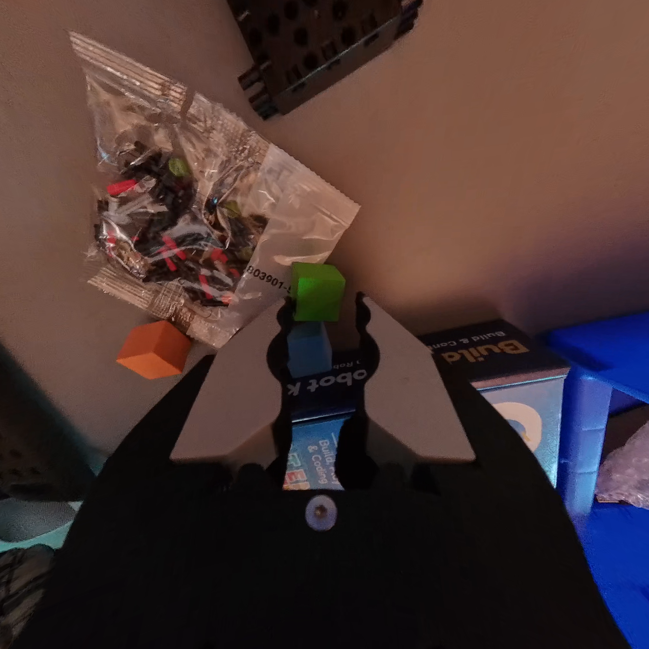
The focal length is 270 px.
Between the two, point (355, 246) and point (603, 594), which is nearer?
point (355, 246)

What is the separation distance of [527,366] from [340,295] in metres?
0.095

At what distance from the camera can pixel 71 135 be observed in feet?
0.474

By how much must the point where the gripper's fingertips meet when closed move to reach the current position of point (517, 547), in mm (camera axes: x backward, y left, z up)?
(104, -34, -54)

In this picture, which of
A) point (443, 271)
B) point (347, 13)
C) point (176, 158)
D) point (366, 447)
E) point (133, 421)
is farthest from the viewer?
point (133, 421)

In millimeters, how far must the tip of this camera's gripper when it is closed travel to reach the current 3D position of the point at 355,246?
36

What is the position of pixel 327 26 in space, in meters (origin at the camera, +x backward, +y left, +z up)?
(-0.104, -0.001, 0.113)

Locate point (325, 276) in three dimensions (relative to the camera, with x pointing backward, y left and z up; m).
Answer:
(-0.143, -0.001, 0.025)

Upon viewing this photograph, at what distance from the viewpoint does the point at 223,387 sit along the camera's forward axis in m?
0.080

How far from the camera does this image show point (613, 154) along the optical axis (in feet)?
0.439

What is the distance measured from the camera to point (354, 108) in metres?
0.133

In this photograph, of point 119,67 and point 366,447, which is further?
point 119,67

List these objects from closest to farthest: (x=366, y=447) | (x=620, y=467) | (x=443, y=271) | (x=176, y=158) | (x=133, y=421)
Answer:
(x=366, y=447) < (x=176, y=158) < (x=443, y=271) < (x=620, y=467) < (x=133, y=421)

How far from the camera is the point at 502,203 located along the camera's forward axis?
0.146 metres

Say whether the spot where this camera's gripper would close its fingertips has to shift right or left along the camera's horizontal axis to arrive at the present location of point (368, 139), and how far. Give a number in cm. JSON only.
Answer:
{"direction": "right", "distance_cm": 2.2}

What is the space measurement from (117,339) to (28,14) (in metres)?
0.169

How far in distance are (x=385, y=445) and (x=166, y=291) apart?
0.163 metres

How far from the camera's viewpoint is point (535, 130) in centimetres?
13.2

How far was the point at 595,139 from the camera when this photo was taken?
132 millimetres

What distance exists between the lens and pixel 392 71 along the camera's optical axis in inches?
4.97

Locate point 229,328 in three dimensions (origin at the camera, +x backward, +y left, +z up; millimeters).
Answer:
(-180, 63, -2)

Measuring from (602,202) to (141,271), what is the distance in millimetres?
262

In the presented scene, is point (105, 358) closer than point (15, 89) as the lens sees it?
No

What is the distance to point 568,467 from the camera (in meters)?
0.151

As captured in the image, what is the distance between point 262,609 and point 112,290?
200mm

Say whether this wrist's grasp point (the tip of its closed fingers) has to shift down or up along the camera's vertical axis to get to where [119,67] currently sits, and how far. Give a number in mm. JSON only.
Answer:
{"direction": "up", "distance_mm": 89}

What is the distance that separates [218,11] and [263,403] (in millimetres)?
171
